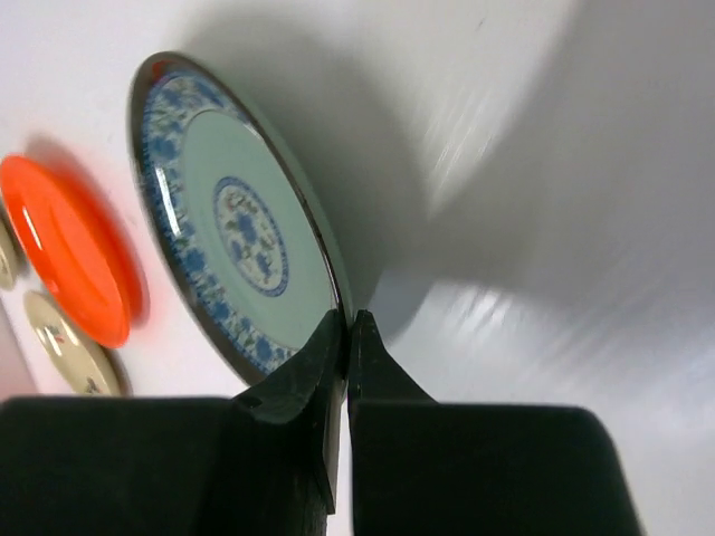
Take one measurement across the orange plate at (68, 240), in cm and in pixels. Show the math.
True size: about 13.8 cm
Edge pixels: (15, 156), (128, 334)
Apparent size = sqrt((128 - 15)^2 + (334 - 156)^2) = 211 px
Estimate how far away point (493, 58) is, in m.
0.110
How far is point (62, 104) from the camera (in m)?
0.255
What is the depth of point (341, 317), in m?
0.133
